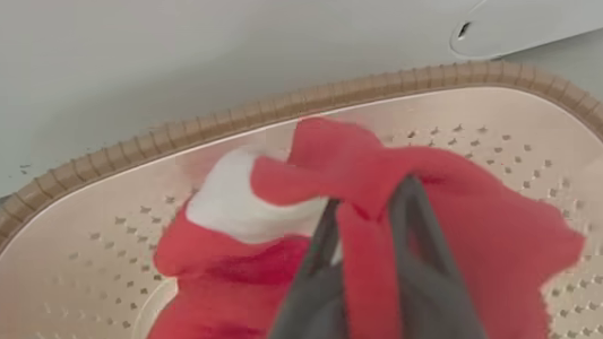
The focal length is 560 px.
Q1. In this picture, how far from the camera is the basket located at column 393, row 88 in cm? No need to be exact.
A1. 25 cm

Q2. For this image, determine the depth of the spot at pixel column 53, row 6. Give it in cm. No need to be exact.
A2. 23 cm

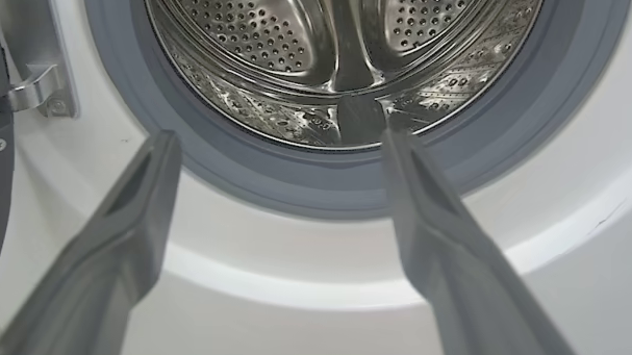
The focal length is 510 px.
Q3. In this picture, how far from the camera is the spot at pixel column 361, row 220 in cm? No need to be exact.
A3. 42 cm

Q4. For this image, determine the depth of the spot at pixel column 447, row 127. Give it in cm. No need to be exact.
A4. 44 cm

